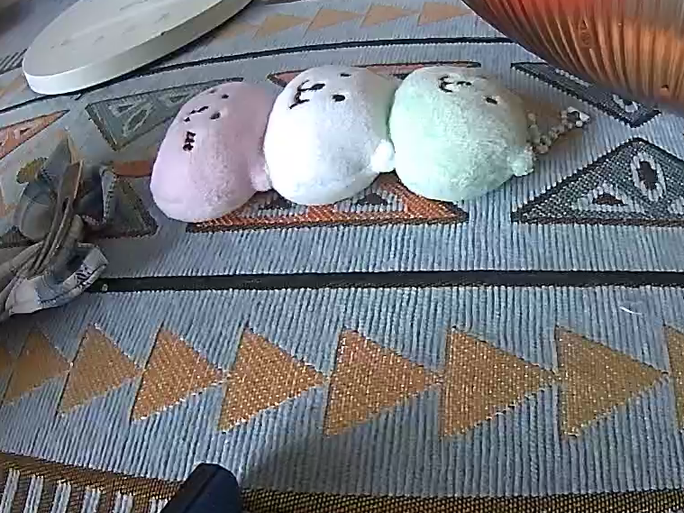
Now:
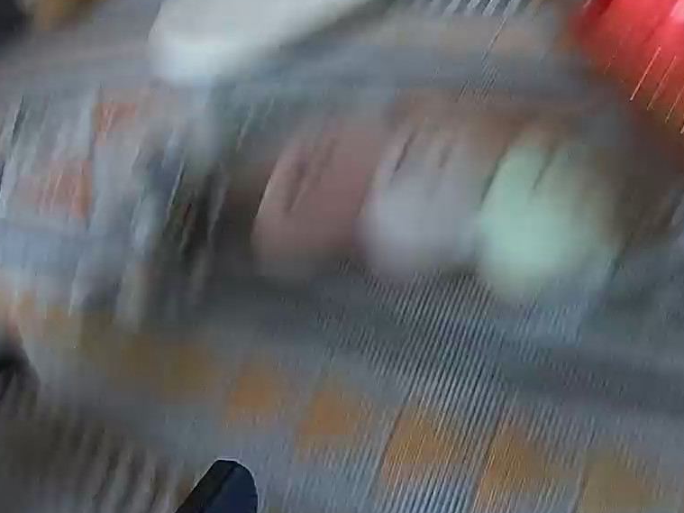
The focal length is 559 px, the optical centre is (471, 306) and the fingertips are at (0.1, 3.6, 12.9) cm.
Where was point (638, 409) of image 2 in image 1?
[594, 286]
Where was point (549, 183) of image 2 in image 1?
[451, 100]
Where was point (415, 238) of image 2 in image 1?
[325, 164]
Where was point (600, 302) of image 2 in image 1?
[525, 202]
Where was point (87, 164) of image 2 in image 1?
out of view
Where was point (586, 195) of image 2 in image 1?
[489, 107]
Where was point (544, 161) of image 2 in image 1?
[441, 86]
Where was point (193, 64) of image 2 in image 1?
[66, 87]
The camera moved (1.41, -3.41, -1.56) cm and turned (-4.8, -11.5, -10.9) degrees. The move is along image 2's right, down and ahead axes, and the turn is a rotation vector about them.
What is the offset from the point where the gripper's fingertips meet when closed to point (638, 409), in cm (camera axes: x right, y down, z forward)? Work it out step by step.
In image 1: (594, 286)
Lens distortion: small
With the camera's turn undone = (594, 286) rotated by (4.8, 11.5, 10.9) degrees = (726, 273)
Parallax in y = 273 - 409 = -136 px
Pixels from centre = 273 - 306 = -33 px
Depth = (focal length · move down - pixels from centre · move ahead) / parallax = (559 · (-3.41) - (-33) · (-1.56)) / (-136) = (-1906.19 - 51.48) / (-136) = -1957.67 / (-136) = 14.4 cm
Right of the camera ≈ 4.5 cm
Down from the camera ≈ 2.8 cm
Offset = (right, down, depth) - fingertips = (4.5, 2.8, 14.4) - (0.1, 3.6, 12.9) = (4.4, -0.8, 1.5) cm
Between the fingers? no
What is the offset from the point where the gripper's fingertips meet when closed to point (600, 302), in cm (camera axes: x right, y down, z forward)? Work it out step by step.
In image 1: (525, 202)
Lens distortion: small
With the camera's turn undone = (525, 202) rotated by (4.8, 11.5, 10.9) degrees = (669, 171)
Parallax in y = 171 - 302 = -131 px
Pixels from centre = 171 - 306 = -135 px
Depth = (focal length · move down - pixels from centre · move ahead) / parallax = (559 · (-3.41) - (-135) · (-1.56)) / (-131) = (-1906.19 - 210.6) / (-131) = -2116.79 / (-131) = 16.2 cm
Right of the camera = (x - centre x) · depth / focal length = (600 - 471) · 16.2 / 559 = 3.7 cm
Down from the camera = (y - centre y) · depth / focal length = (302 - 306) · 16.2 / 559 = -0.1 cm
Offset = (right, down, depth) - fingertips = (3.7, -0.1, 16.2) - (0.1, 3.6, 12.9) = (3.6, -3.7, 3.3) cm
Between the fingers? no
